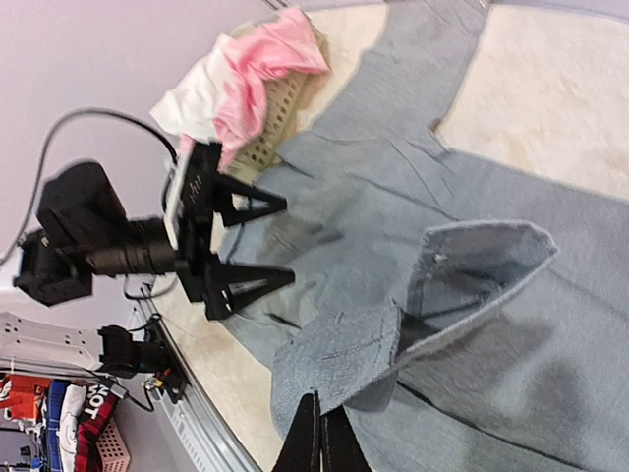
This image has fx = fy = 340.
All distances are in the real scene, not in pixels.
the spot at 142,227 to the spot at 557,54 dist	0.47 metres
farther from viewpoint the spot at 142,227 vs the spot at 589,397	The spot at 142,227
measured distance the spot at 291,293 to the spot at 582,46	0.46 metres
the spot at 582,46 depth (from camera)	0.25 metres
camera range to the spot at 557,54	0.27 metres
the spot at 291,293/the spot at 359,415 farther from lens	The spot at 291,293
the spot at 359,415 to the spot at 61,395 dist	0.77 metres
